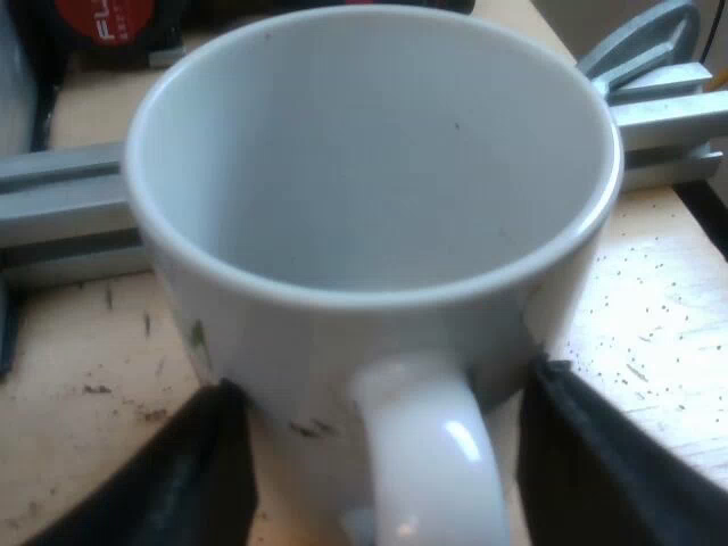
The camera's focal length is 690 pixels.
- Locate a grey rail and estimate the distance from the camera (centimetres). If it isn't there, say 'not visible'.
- x=68, y=193, 20cm
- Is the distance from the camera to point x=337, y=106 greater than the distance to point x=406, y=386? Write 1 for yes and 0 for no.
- 1
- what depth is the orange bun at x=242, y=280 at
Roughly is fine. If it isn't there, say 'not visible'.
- not visible
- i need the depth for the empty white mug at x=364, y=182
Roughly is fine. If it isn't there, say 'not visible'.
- about 15cm
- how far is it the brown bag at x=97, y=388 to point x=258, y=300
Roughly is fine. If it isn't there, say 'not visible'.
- not visible
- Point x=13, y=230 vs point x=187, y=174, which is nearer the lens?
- point x=187, y=174
